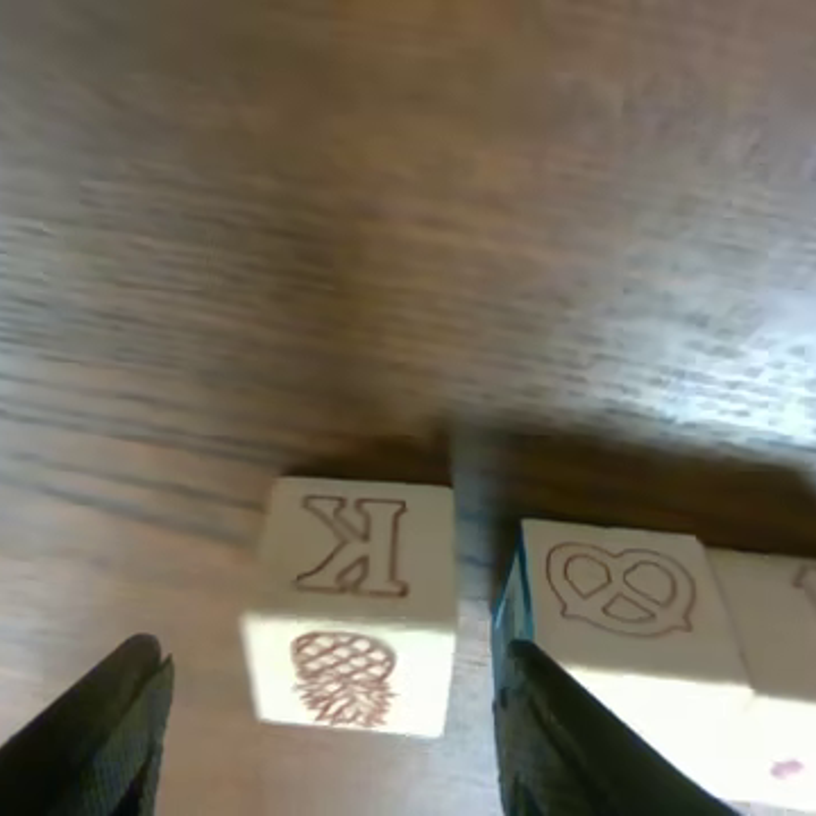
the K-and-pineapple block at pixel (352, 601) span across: 28 millimeters
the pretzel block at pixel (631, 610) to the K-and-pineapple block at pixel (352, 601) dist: 42 millimeters
